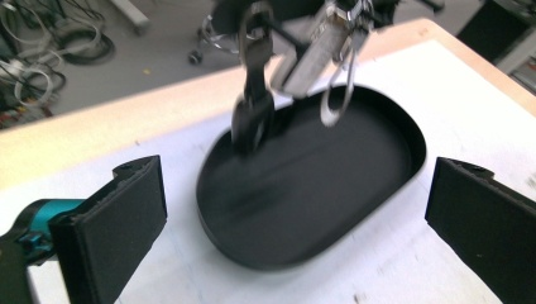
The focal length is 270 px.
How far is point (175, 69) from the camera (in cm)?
127.7
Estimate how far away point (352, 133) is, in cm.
36.1
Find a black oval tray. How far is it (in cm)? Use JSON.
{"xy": [287, 196], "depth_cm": 28.9}
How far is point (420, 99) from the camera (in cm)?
44.1
